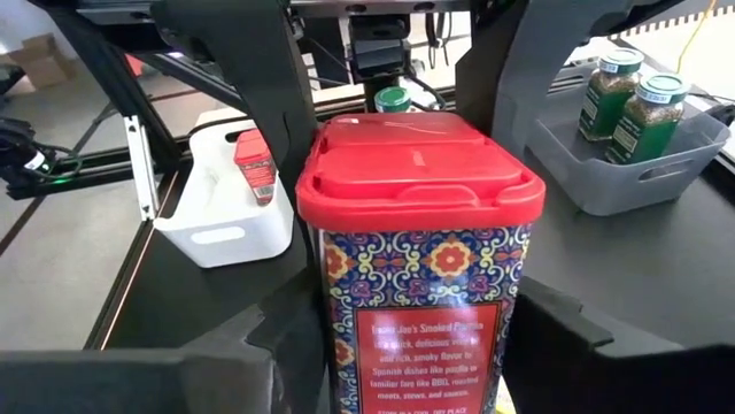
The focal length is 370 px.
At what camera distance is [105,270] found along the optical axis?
171.6 centimetres

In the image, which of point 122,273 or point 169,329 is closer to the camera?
point 169,329

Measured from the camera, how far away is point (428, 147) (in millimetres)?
86

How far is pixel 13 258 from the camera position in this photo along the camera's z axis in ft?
6.116

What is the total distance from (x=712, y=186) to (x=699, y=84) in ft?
6.630

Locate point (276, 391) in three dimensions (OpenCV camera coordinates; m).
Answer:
(-0.016, 0.031, 0.063)

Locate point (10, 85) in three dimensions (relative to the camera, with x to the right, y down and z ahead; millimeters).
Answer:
(-3096, -1060, 3161)

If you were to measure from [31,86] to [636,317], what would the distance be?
4.556 metres

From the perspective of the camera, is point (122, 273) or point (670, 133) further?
point (122, 273)

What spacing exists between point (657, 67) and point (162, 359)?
2.676 metres

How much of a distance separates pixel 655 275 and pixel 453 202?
403mm

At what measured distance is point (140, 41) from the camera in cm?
11.6

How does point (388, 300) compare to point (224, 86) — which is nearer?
point (388, 300)

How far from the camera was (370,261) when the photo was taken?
71 millimetres

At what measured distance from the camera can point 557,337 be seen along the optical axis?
6.8 centimetres

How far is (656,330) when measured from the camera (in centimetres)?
32.8

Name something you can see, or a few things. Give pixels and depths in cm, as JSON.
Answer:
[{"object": "grey bin", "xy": [621, 173], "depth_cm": 37.7}]

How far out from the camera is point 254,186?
0.482 m
